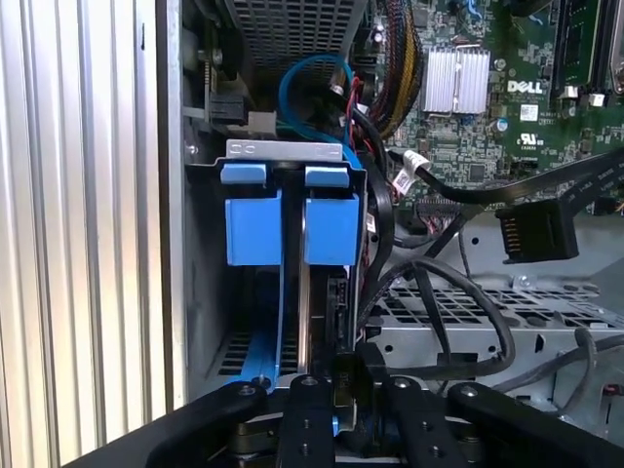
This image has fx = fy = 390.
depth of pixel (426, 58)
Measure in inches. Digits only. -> 10.6
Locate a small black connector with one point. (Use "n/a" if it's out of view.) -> (345, 362)
